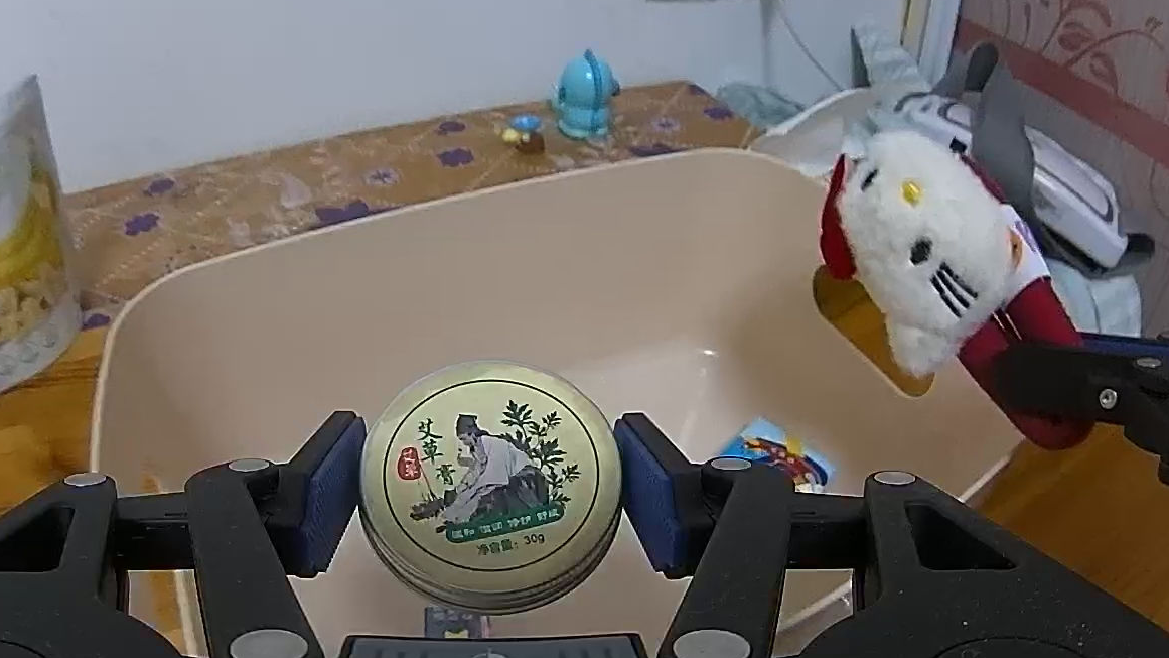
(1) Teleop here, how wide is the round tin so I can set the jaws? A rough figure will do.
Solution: 5 cm
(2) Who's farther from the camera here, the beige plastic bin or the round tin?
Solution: the beige plastic bin
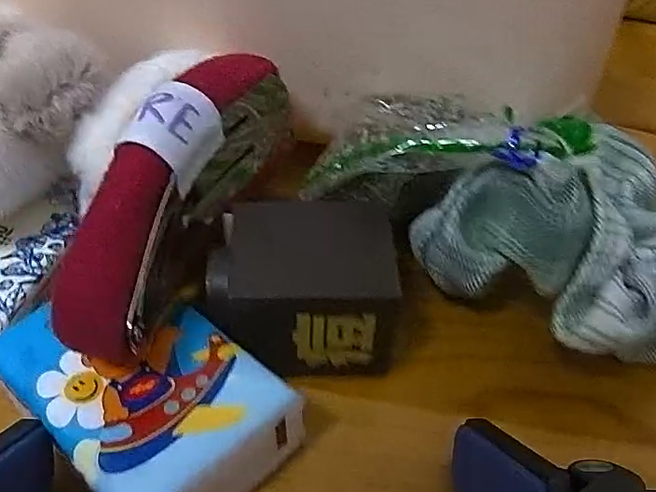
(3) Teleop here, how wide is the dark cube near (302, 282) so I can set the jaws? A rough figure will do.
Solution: 4 cm
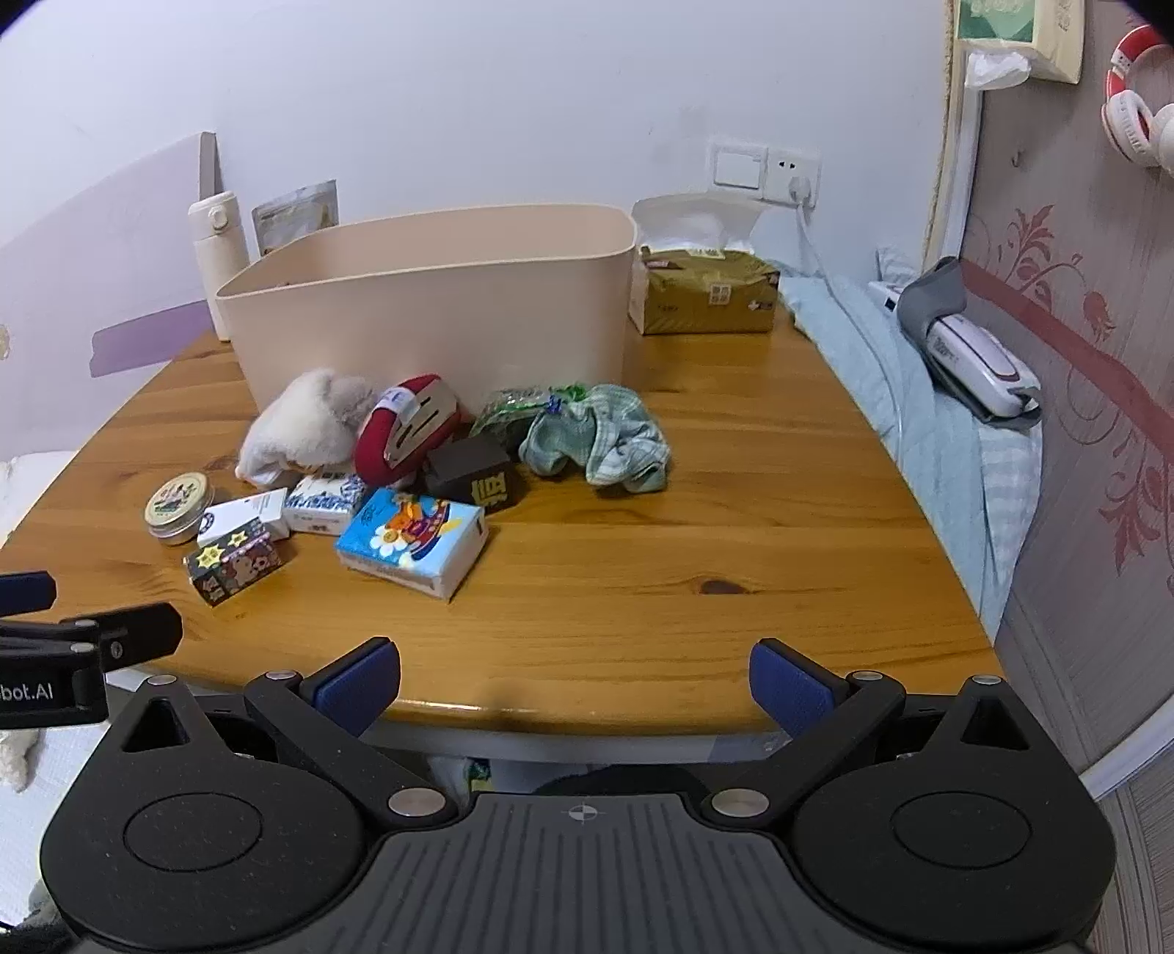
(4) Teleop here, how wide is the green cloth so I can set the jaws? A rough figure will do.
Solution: 8 cm
